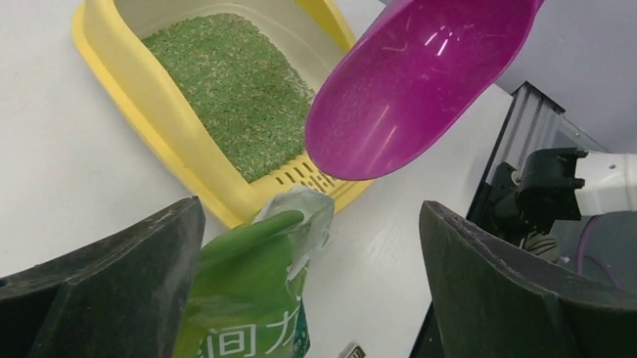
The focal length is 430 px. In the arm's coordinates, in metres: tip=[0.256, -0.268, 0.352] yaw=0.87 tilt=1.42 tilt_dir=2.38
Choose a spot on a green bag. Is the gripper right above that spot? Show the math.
Green bag: at (241, 349)
Where the gripper would land: (252, 282)
Offset right in the image ≈ 0.006 m (as if seen from straight overhead; perspective puts the point's pixel left of the landing spot)
Offset up in the image ≈ -0.030 m
Image right, in the arm's axes = (cos(yaw), sin(yaw)) = (cos(0.87), sin(0.87)) = (0.645, 0.764)
Image up, in the arm's axes = (-sin(yaw), cos(yaw)) = (-0.764, 0.645)
Move = offset right · image right + offset up · image up = 0.006 · (0.645, 0.764) + (-0.030) · (-0.764, 0.645) = (0.027, -0.015) m
New position = tip + move = (0.256, -0.268) + (0.027, -0.015) = (0.283, -0.283) m
Distance to move = √(0.027² + (-0.015)²) = 0.031 m
Lined up (within 0.02 m)? 0.031 ≥ 0.02, so no
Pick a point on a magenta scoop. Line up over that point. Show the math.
Magenta scoop: at (436, 49)
Where the gripper would land: (252, 282)
Offset right in the image ≈ 0.049 m
Offset up in the image ≈ 0.073 m
Image right, in the arm's axes = (cos(yaw), sin(yaw)) = (cos(0.87), sin(0.87)) = (0.645, 0.764)
Image up, in the arm's axes = (-sin(yaw), cos(yaw)) = (-0.764, 0.645)
Move = offset right · image right + offset up · image up = 0.049 · (0.645, 0.764) + 0.073 · (-0.764, 0.645) = (-0.024, 0.085) m
New position = tip + move = (0.256, -0.268) + (-0.024, 0.085) = (0.232, -0.183) m
Distance to move = √((-0.024)² + 0.085²) = 0.088 m
Lined up before moving (within 0.02 m)? 0.088 ≥ 0.02, so no
